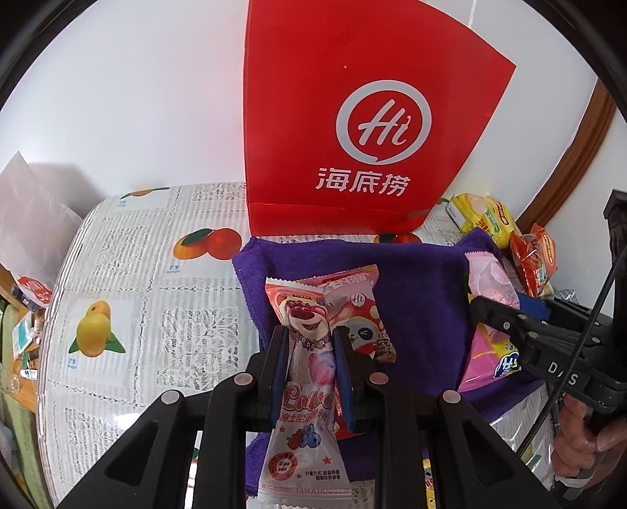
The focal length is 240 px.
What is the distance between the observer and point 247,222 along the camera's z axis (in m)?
0.290

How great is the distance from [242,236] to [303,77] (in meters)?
0.191

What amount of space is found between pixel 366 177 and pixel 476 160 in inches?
11.72

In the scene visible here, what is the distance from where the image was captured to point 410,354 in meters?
0.213

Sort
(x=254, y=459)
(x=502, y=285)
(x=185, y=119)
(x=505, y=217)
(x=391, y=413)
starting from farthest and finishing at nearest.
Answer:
(x=505, y=217), (x=185, y=119), (x=502, y=285), (x=254, y=459), (x=391, y=413)

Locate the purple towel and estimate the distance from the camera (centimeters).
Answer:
(423, 290), 25.7 centimeters

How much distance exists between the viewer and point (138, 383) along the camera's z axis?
6.28 inches

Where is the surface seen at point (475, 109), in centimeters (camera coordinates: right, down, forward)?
(15.0, -14.7, 14.1)

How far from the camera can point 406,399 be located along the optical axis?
63 millimetres

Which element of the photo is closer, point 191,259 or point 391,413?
point 391,413

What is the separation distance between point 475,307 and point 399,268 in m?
0.115

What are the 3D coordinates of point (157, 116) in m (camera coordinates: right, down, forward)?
(-0.193, -0.198, 0.212)

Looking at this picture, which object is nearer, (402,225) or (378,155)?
(378,155)

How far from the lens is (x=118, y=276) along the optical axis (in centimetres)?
21.4

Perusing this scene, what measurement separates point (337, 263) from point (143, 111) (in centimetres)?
31.0

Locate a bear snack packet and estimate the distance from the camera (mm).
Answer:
(308,376), 95 mm

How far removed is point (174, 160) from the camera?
27.6 centimetres

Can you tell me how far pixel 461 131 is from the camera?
166mm

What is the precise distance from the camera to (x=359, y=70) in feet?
0.395
